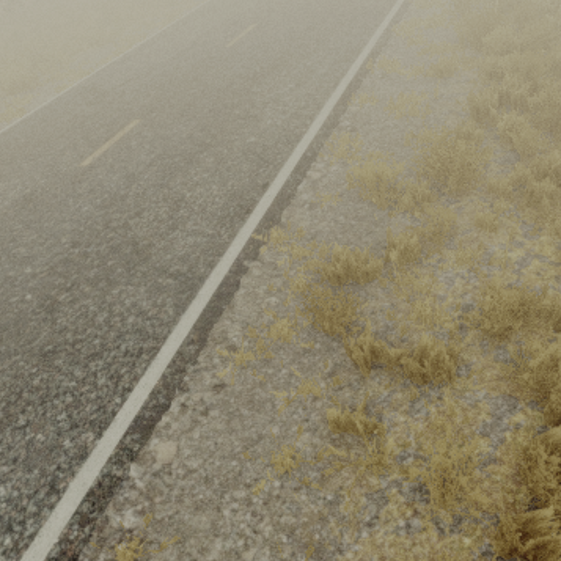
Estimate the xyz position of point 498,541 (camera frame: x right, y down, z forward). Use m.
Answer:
(1.42, 1.69, 3.06)

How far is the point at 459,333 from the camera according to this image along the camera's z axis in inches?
183

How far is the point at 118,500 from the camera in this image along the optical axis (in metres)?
4.03

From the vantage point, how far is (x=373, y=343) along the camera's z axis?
14.5 feet

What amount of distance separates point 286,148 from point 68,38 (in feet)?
43.0

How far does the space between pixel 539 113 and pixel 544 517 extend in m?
6.72

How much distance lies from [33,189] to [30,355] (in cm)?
407

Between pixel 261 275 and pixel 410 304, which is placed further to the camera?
pixel 261 275

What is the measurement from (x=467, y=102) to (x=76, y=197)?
647 cm

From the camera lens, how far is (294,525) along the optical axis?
3584 millimetres

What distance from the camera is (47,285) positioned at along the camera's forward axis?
20.5ft

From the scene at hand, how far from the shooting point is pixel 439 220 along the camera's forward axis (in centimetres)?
550

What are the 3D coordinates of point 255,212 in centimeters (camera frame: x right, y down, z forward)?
(-31, -88, 677)

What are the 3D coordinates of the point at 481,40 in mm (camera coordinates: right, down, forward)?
(4006, -4721, 9981)

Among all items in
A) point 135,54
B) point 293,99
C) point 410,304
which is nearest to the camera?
point 410,304

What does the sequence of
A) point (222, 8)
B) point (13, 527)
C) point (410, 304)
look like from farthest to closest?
point (222, 8) > point (410, 304) > point (13, 527)

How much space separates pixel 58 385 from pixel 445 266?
13.4 ft

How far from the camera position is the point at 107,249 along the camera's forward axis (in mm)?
6653

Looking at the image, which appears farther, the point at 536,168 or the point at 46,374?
the point at 536,168

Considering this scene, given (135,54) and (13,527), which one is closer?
(13,527)

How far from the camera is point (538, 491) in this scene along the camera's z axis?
328 centimetres

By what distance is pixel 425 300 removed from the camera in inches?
200

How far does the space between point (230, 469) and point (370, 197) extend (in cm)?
390
